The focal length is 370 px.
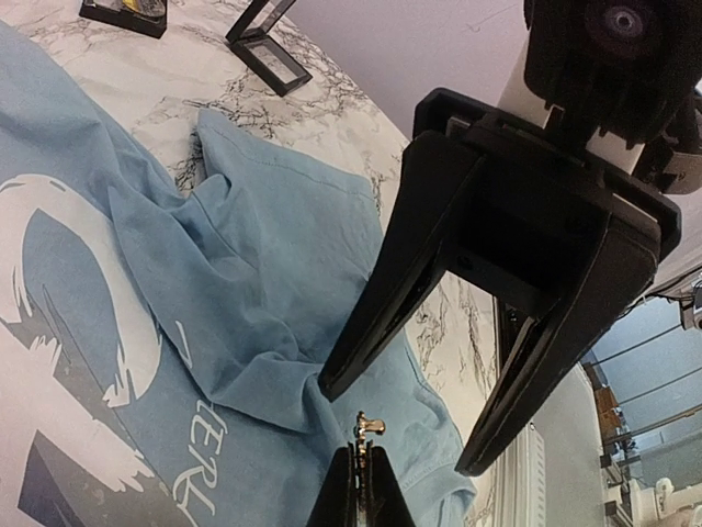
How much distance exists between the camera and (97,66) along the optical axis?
16.4 cm

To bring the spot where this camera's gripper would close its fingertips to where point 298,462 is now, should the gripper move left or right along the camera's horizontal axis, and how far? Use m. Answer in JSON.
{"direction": "left", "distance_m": 0.028}

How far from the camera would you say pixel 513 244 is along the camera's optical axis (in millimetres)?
130

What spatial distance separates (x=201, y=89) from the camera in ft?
0.74

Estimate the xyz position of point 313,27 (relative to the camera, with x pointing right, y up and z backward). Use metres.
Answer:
(-0.065, 0.357, -0.463)

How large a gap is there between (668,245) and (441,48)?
18.32 inches

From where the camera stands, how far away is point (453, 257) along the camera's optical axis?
0.14m

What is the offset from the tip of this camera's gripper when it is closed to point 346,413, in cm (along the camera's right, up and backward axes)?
(-0.7, -2.1, -9.1)

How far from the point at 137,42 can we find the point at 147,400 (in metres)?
0.24

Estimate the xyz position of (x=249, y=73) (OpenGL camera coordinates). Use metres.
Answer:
(-0.094, 0.171, -0.281)

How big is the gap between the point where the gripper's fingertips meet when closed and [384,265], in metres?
0.06

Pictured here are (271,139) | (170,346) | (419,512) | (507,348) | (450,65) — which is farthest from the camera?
(450,65)

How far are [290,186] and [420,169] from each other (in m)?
0.16

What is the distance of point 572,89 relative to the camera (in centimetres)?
7.6

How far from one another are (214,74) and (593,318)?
0.29 m

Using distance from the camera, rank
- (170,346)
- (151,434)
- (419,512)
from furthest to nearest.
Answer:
(419,512) > (170,346) > (151,434)

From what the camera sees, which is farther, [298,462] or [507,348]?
[507,348]

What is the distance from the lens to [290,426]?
151mm

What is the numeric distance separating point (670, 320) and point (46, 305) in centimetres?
367.2

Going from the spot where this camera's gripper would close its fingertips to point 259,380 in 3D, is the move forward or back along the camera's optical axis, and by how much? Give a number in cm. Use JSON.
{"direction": "forward", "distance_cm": 5.6}

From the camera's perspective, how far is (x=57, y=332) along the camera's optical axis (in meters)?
0.10

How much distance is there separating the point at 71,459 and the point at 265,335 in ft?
0.33

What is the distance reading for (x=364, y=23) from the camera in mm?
448

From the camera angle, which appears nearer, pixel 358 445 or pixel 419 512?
pixel 358 445

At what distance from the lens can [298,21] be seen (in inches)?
18.11

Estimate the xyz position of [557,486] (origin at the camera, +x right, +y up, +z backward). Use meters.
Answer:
(0.257, -0.277, -0.372)

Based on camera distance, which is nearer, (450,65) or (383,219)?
(383,219)
